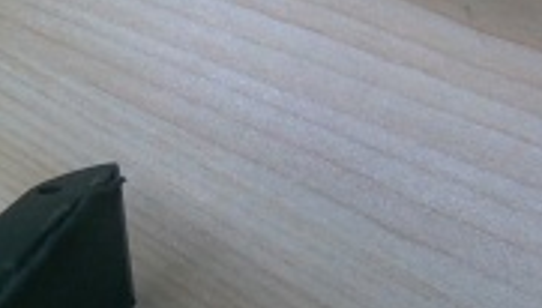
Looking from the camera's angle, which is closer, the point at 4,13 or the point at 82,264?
the point at 82,264

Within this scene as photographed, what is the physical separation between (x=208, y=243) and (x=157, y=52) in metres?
0.041

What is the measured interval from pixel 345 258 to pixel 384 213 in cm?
1.0

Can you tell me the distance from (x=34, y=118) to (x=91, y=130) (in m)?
0.011

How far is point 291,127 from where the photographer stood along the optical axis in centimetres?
11.6

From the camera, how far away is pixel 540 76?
0.116 metres

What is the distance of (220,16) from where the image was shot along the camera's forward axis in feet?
0.423

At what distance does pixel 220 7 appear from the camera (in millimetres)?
130

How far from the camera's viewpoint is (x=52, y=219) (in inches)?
2.91

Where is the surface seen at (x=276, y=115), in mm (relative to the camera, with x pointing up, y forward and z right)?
(7, 117, 1)

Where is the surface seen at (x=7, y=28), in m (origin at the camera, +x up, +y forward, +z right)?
(0.024, 0.132, -0.051)

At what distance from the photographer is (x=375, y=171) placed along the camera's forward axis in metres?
0.110

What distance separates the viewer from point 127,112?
0.395ft

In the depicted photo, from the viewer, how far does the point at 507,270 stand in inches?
3.93

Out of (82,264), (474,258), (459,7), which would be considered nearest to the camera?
(82,264)

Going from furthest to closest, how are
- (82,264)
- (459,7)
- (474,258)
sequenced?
(459,7), (474,258), (82,264)

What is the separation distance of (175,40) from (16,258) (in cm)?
6.9

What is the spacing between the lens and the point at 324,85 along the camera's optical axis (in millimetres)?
119

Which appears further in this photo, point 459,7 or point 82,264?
point 459,7

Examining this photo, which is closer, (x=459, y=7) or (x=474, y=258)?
(x=474, y=258)

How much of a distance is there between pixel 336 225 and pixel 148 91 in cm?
4.4

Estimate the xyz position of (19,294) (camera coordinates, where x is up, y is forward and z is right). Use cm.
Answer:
(-1.3, 6.4, -2.3)

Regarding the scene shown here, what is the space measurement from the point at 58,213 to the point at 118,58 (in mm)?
57
